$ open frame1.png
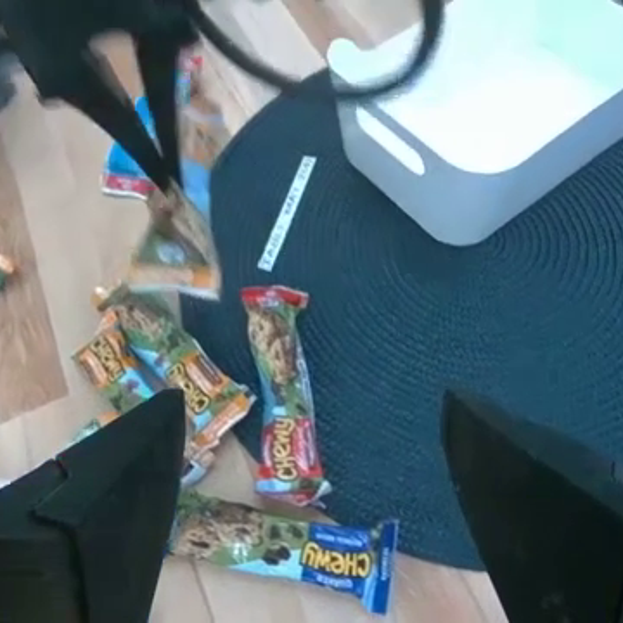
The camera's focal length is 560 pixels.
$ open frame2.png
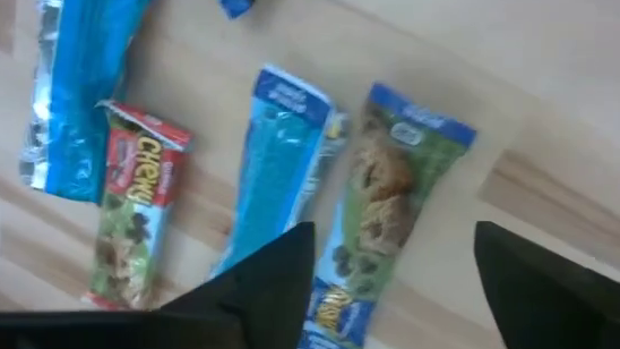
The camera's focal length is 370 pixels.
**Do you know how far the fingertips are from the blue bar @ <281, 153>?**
6.4 cm

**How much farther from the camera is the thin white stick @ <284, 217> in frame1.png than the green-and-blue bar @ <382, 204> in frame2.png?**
24.7 cm

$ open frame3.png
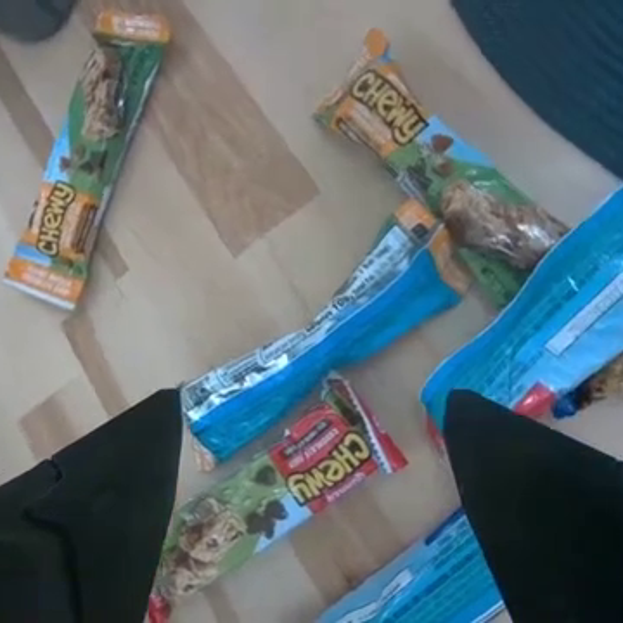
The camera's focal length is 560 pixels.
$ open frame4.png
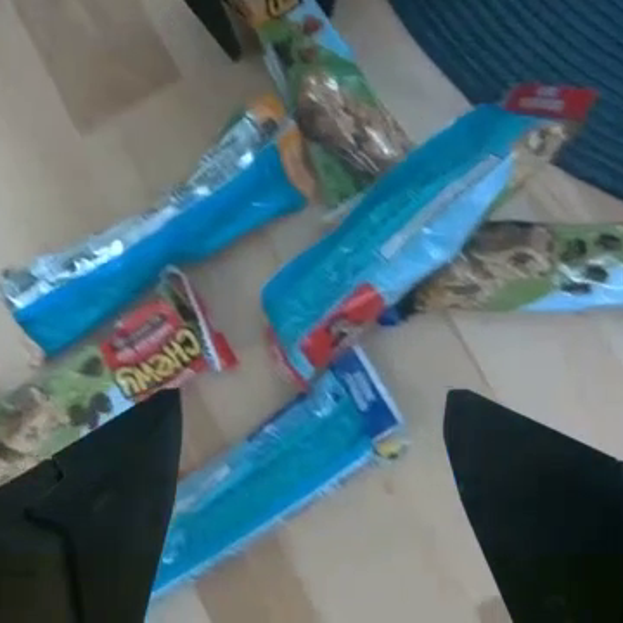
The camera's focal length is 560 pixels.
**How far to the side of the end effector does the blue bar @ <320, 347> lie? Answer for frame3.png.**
1.1 cm right

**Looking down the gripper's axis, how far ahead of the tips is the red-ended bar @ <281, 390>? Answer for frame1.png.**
17.9 cm

